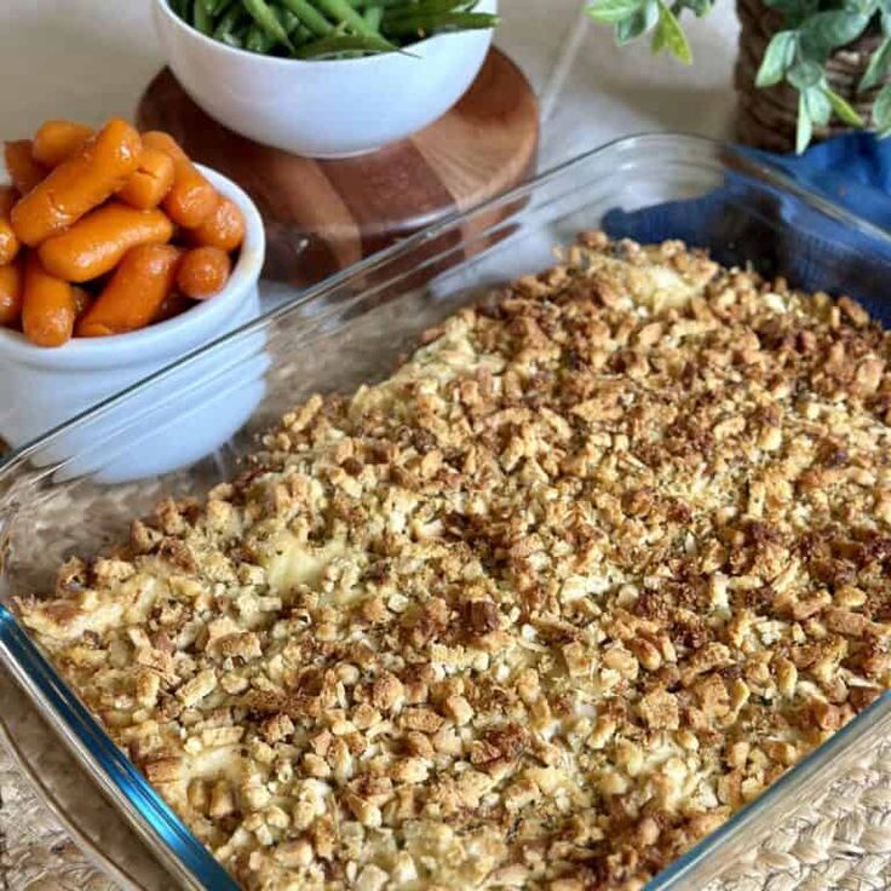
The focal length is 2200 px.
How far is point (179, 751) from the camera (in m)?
0.80
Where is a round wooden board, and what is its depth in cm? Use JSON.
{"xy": [366, 184], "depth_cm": 99.5}
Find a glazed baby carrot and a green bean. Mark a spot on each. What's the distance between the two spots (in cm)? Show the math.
Glazed baby carrot: at (102, 241), depth ≈ 88.6 cm
Green bean: at (437, 23), depth ≈ 96.0 cm
Difference in the image plane ≈ 16.9 cm
Depth difference = 96.0 - 88.6 = 7.4 cm
Distance = sqrt(difference in the image plane^2 + depth difference^2) = sqrt(16.9^2 + 7.4^2) = 18.4 cm
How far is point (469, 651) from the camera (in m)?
0.83
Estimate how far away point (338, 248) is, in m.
0.98
